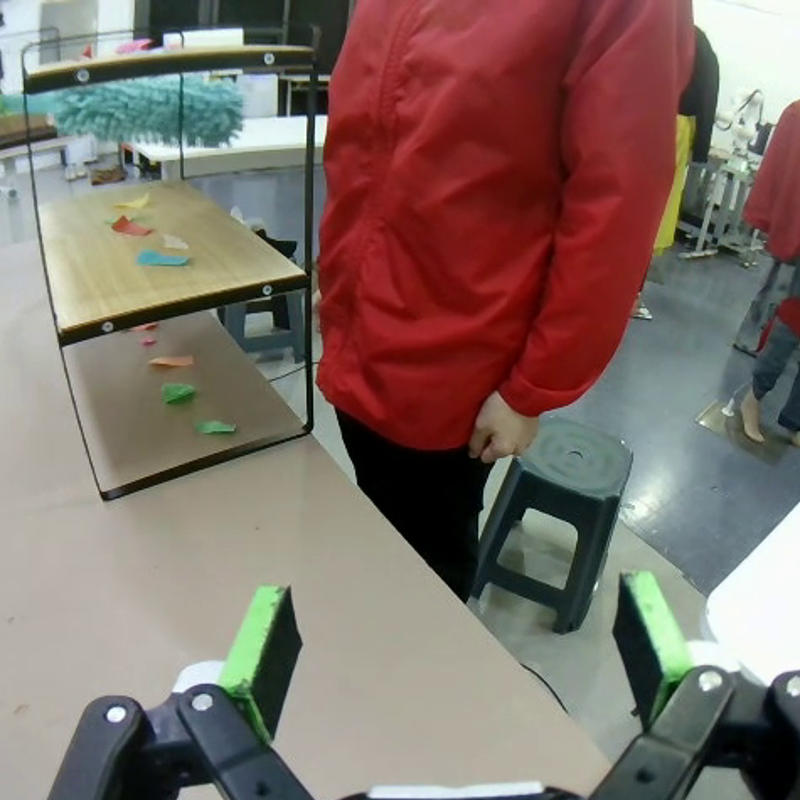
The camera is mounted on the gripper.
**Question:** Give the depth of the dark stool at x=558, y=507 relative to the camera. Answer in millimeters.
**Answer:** approx. 1268 millimeters

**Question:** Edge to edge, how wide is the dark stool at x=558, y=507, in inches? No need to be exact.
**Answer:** approx. 11 inches

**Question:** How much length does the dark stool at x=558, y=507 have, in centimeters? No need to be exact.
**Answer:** approx. 43 centimeters

